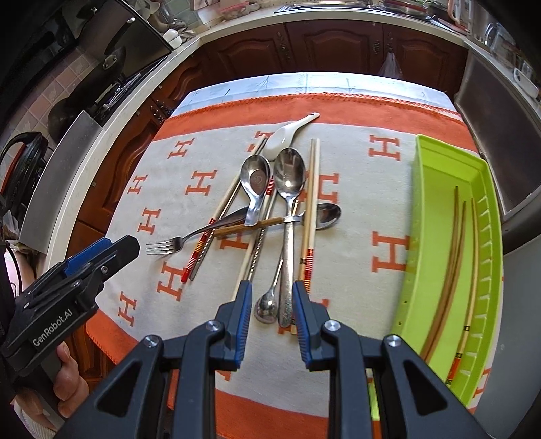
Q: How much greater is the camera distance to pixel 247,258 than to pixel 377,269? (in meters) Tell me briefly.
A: Approximately 0.035 metres.
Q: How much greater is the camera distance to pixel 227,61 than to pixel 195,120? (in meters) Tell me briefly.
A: Approximately 0.282 metres.
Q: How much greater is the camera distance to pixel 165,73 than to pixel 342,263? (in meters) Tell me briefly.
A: Approximately 0.245 metres.
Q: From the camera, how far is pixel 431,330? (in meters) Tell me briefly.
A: 0.147 metres or so.
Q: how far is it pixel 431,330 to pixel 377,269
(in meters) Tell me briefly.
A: Approximately 0.094 metres.
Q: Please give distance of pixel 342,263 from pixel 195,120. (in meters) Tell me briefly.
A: approx 0.395 metres
